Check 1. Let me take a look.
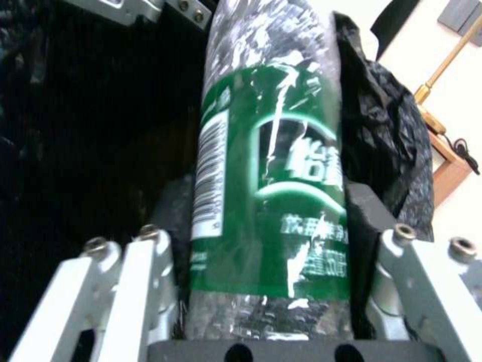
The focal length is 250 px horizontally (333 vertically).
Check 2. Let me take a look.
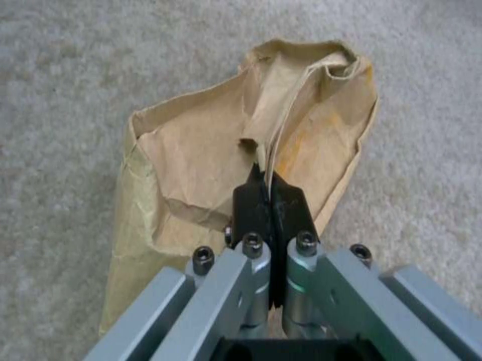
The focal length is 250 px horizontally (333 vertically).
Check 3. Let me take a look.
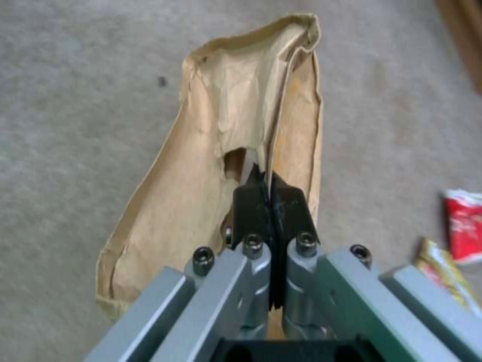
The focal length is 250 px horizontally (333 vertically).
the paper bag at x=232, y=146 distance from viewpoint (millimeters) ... 155
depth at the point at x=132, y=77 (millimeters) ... 256
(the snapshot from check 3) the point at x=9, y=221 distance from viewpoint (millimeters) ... 179
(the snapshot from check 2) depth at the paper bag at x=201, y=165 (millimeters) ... 146
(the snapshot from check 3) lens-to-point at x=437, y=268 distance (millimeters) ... 364
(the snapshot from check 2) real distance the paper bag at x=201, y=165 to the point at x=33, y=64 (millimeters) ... 104
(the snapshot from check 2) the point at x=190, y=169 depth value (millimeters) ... 144
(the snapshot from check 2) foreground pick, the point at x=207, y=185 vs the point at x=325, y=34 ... point at x=207, y=185
